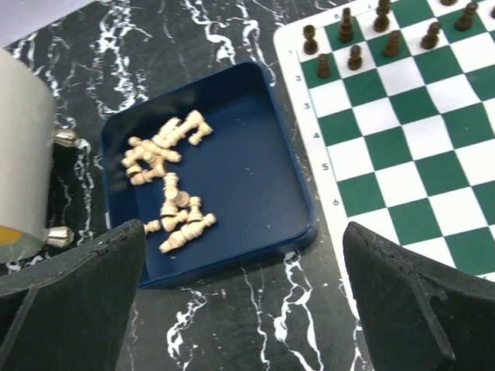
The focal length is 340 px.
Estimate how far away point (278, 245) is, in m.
0.273
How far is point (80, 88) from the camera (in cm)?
45.7
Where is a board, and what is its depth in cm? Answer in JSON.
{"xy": [468, 138], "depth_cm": 30.7}
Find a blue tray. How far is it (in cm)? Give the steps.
Pixel: (237, 171)
Edges: (109, 213), (292, 149)
Apparent size = √((292 − 109)² + (213 − 149)²) = 194 px
Physical size ≈ 19.6 cm
Depth = focal length × physical size / apparent size = 340 × 19.6 / 194 = 34.4 cm
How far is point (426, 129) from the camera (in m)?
0.319
